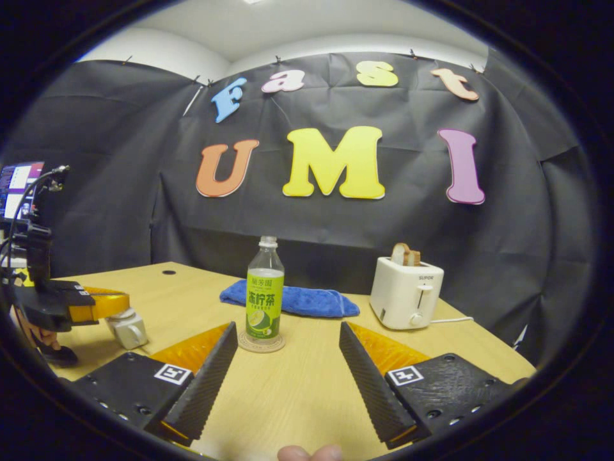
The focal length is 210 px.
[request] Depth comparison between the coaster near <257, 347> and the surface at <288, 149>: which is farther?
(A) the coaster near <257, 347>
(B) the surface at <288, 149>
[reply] B
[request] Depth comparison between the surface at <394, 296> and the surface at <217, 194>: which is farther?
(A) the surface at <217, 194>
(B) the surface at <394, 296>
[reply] A
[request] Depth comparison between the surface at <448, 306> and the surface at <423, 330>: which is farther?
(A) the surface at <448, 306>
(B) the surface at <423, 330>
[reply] A
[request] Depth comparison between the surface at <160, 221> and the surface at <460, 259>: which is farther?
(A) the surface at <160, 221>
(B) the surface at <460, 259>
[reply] A
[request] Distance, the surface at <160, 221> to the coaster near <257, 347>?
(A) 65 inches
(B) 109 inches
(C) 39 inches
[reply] C
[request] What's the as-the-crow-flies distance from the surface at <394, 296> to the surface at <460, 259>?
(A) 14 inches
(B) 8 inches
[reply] A
